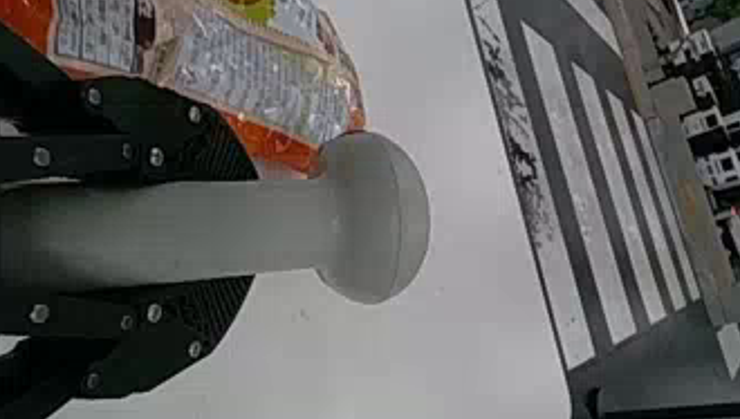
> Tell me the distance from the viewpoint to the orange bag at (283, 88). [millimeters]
299 mm
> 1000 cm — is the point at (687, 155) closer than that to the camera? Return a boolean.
true
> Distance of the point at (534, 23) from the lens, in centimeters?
360.3 cm
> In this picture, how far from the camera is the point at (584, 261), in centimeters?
285.9 cm
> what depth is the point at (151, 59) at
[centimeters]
24.9 cm
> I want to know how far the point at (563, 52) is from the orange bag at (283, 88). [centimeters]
421.8 cm
